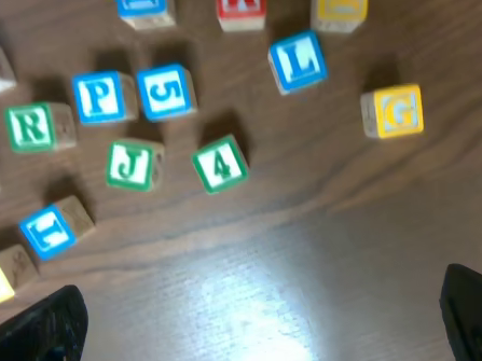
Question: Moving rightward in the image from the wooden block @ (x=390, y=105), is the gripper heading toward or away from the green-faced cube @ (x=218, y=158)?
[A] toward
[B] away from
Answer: B

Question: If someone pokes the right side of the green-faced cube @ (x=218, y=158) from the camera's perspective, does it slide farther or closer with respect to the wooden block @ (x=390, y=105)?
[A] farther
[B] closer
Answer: A

